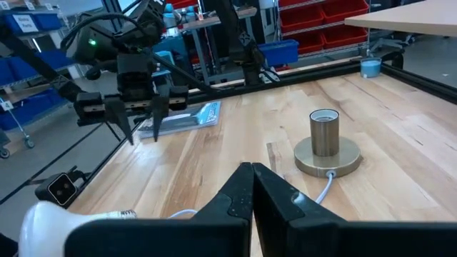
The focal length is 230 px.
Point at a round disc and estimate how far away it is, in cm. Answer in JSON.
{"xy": [313, 164], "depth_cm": 32.7}
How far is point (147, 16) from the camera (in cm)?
41.5
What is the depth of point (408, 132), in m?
0.37
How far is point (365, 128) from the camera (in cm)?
41.1
